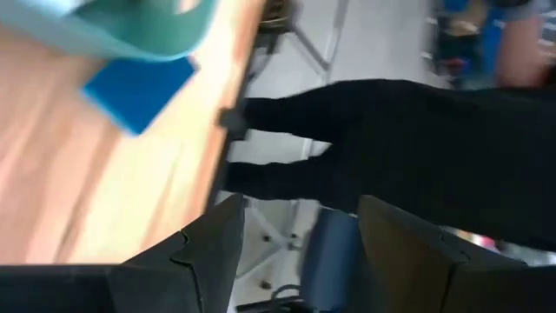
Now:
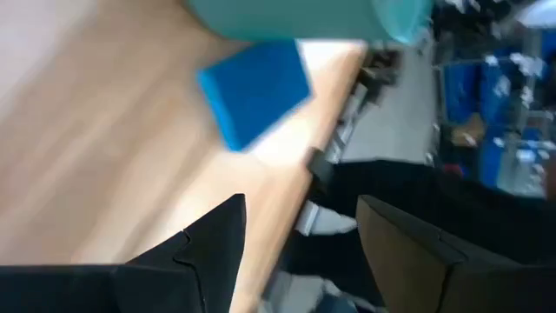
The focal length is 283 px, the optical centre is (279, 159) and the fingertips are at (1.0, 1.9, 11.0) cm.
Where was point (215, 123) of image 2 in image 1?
[110, 121]
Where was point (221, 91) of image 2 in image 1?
[106, 98]
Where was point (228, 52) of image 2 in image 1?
[99, 66]
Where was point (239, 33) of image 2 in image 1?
[94, 54]
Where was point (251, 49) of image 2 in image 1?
[116, 62]
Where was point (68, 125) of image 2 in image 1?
out of view
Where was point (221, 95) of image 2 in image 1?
[107, 100]
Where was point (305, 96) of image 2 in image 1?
[190, 73]
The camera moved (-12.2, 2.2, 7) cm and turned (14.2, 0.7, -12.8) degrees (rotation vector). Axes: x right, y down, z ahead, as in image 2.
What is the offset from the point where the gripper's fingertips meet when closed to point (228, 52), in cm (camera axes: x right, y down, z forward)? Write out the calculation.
Match in image 1: (99, 66)
Lens distortion: small
Corrected for the turn = (99, 66) rotated by (-14.2, -0.7, 12.8) degrees = (122, 103)
Parallax in x = 122 - 228 = -106 px
Pixels from centre = 122 - 279 = -157 px
Depth = (focal length × move right - pixels from centre × move ahead) / parallax = (283 × (-12.2) - (-157) × 7) / (-106) = (-3452.6 - (-1099)) / (-106) = -2353.6 / (-106) = 22.2 cm
Right of the camera = (x - centre x) × depth / focal length = (228 - 279) × 22.2 / 283 = -4.0 cm
Down from the camera = (y - centre y) × depth / focal length = (52 - 159) × 22.2 / 283 = -8.4 cm
From the fingertips = (right, down, depth) - fingertips = (-4.0, -8.4, 22.2) - (1.0, 1.9, 11.0) = (-5.0, -10.3, 11.2) cm
Would the fingertips close on that exact spot? no
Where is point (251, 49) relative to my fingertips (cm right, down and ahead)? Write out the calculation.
Match in image 1: (116, 62)
Lens distortion: small
Corrected for the turn = (116, 62) rotated by (-14.2, -0.7, 12.8) degrees = (139, 103)
Parallax in x = 139 - 251 = -112 px
Pixels from centre = 139 - 279 = -140 px
Depth = (focal length × move right - pixels from centre × move ahead) / parallax = (283 × (-12.2) - (-140) × 7) / (-112) = (-3452.6 - (-980)) / (-112) = -2472.6 / (-112) = 22.1 cm
Right of the camera = (x - centre x) × depth / focal length = (251 - 279) × 22.1 / 283 = -2.2 cm
Down from the camera = (y - centre y) × depth / focal length = (49 - 159) × 22.1 / 283 = -8.6 cm
From the fingertips = (right, down, depth) - fingertips = (-2.2, -8.6, 22.1) - (1.0, 1.9, 11.0) = (-3.2, -10.5, 11.1) cm
Would the fingertips close on that exact spot? no
